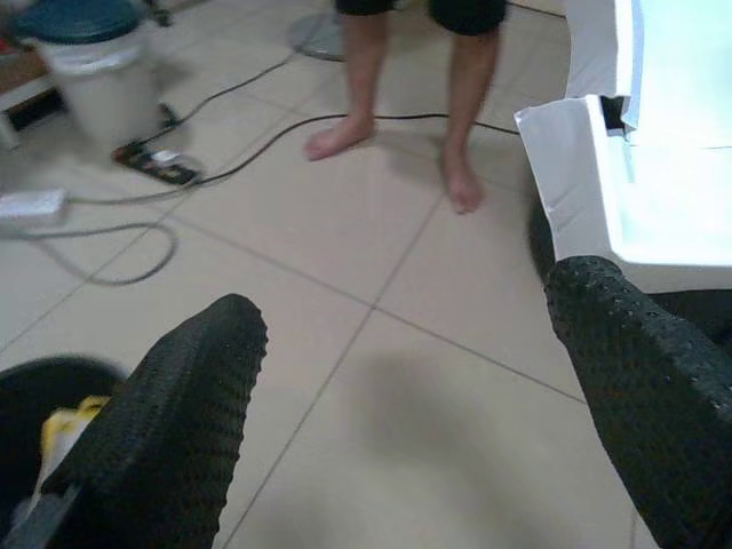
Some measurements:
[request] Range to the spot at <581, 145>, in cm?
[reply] 16.5
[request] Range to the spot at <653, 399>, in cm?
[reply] 6.7
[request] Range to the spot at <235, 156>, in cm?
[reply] 127.9
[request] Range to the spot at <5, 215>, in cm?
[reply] 102.0
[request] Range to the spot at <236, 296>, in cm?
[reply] 9.5
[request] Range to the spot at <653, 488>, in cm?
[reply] 6.7
